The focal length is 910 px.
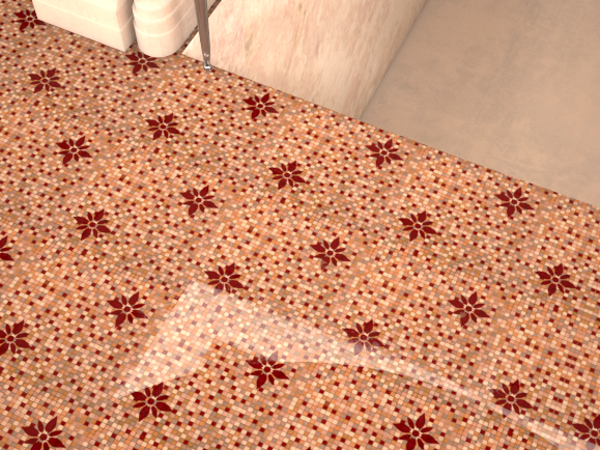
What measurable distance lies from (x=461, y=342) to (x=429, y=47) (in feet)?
17.7

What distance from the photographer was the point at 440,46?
825cm

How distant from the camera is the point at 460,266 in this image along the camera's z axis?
3.46m

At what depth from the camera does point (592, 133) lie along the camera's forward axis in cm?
771

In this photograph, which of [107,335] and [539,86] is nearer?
[107,335]

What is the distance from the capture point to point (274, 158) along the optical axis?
3.75m

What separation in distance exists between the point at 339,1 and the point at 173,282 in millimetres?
3124

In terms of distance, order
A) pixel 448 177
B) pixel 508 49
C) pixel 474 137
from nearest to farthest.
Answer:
1. pixel 448 177
2. pixel 474 137
3. pixel 508 49

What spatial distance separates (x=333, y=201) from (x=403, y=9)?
15.0 ft

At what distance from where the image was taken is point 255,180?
3.68 meters

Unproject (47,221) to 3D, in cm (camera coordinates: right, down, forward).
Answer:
(-97, -1, 357)

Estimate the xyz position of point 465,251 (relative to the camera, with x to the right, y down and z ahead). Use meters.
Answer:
(0.64, 0.10, 3.50)

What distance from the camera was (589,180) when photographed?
292 inches

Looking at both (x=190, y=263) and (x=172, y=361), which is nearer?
(x=172, y=361)

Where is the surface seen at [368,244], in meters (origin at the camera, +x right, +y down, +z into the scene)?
(0.26, 0.07, 3.52)

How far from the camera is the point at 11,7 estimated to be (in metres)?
4.21

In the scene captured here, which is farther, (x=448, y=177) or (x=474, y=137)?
(x=474, y=137)

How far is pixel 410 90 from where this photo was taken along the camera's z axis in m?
7.95

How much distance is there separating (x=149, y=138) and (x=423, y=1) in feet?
17.1

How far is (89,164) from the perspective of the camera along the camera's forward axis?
3.72 meters

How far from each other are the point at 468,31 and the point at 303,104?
4867 mm

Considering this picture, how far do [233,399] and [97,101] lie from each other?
4.86 feet

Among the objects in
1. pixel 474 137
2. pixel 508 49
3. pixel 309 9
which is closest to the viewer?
pixel 309 9
